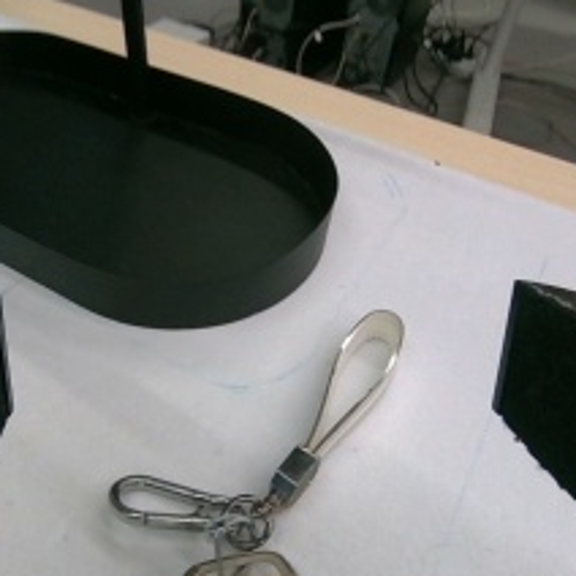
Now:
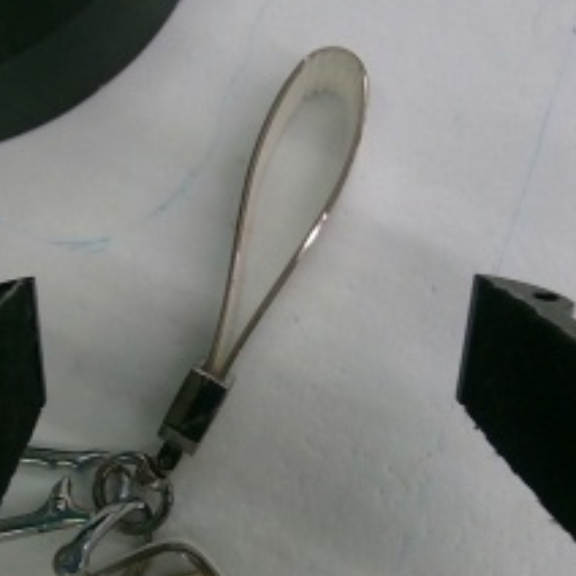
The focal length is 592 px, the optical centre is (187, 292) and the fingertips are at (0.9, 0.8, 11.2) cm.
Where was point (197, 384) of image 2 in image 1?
[298, 454]
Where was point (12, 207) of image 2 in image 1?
[194, 361]
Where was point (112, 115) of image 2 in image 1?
[258, 328]
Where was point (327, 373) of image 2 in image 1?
[374, 485]
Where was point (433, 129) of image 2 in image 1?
[440, 367]
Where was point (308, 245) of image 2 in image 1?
[368, 400]
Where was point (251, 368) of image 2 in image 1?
[327, 471]
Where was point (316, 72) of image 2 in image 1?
[375, 323]
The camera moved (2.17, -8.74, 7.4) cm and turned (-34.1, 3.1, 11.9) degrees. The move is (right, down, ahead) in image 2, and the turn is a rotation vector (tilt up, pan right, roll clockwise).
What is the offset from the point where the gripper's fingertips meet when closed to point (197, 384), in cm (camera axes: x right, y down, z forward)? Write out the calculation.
Match in image 1: (298, 454)
Lens distortion: small
With the camera's turn undone = (298, 454) rotated by (34.1, -3.1, -11.9) degrees = (261, 69)
Parallax in y = 69 - 384 = -315 px
Pixels from centre = 69 - 292 = -223 px
Depth = (focal length * move down - pixels from centre * move ahead) / parallax = (592 * (-8.74) - (-223) * 7.4) / (-315) = (-5174.08 - (-1650.2)) / (-315) = -3523.88 / (-315) = 11.2 cm
Right of the camera = (x - centre x) * depth / focal length = (197 - 187) * 11.2 / 592 = 0.2 cm
Down from the camera = (y - centre y) * depth / focal length = (384 - 292) * 11.2 / 592 = 1.7 cm
Offset = (right, down, depth) - fingertips = (0.2, 1.7, 11.2) - (0.9, 0.8, 11.2) = (-0.7, 0.9, 0.0) cm
If I closed now, would that point be between the fingertips? yes
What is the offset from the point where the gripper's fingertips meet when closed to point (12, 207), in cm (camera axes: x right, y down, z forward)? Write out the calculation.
Match in image 1: (194, 361)
Lens distortion: small
With the camera's turn undone = (194, 361) rotated by (34.1, -3.1, -11.9) degrees = (135, -12)
Parallax in y = -12 - 207 = -219 px
Pixels from centre = -12 - 292 = -304 px
Depth = (focal length * move down - pixels from centre * move ahead) / parallax = (592 * (-8.74) - (-304) * 7.4) / (-219) = (-5174.08 - (-2249.6)) / (-219) = -2924.48 / (-219) = 13.4 cm
Right of the camera = (x - centre x) * depth / focal length = (12 - 187) * 13.4 / 592 = -4.0 cm
Down from the camera = (y - centre y) * depth / focal length = (207 - 292) * 13.4 / 592 = -1.9 cm
Offset = (right, down, depth) - fingertips = (-4.0, -1.9, 13.4) - (0.9, 0.8, 11.2) = (-4.9, -2.7, 2.2) cm
If I closed now, would that point be between the fingertips? no
